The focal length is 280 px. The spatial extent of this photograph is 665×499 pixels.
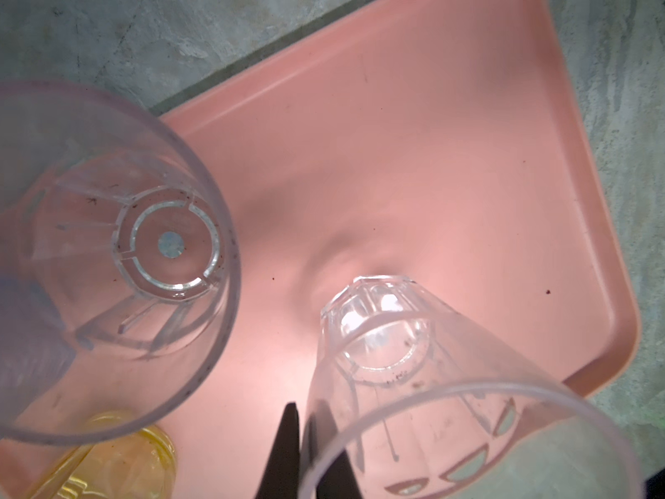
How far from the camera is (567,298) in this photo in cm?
21.1

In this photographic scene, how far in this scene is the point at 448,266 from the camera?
18.7cm

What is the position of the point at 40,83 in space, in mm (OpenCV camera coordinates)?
(-147, -78, 128)

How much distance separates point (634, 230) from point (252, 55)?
0.918 ft

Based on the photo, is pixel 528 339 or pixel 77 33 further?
pixel 528 339

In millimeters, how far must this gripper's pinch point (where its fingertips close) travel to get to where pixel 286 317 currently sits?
77

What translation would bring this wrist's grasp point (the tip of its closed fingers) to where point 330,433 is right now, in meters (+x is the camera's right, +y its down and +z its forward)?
(0.010, -0.005, -0.015)

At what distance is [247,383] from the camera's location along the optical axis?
0.537ft

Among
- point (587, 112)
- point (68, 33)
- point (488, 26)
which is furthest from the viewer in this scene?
point (587, 112)

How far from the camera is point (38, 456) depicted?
13.9 centimetres

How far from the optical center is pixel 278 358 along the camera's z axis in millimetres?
167

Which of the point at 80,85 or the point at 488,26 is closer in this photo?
the point at 80,85

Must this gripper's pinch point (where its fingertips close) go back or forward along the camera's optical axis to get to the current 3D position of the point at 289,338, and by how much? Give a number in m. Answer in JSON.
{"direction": "forward", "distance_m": 0.075}

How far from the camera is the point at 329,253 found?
6.63 inches

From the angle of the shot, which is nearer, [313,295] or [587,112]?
[313,295]

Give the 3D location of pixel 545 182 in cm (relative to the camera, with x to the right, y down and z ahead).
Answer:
(13.6, -4.0, 19.7)

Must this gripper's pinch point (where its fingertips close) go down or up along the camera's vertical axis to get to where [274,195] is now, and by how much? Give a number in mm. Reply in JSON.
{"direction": "up", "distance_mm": 82}

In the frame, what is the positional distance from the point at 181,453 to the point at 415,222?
0.193m

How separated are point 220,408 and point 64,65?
7.55 inches

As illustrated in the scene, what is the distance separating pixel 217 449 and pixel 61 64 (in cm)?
21.5

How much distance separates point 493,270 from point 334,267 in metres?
0.107

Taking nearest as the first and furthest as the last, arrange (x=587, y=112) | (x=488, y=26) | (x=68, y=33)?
(x=68, y=33), (x=488, y=26), (x=587, y=112)

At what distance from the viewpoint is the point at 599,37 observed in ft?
0.655

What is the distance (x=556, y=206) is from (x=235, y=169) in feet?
0.679

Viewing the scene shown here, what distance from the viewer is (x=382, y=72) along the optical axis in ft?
0.543

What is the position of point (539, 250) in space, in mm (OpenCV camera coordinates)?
(136, 1, 202)

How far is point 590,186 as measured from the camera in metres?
0.196
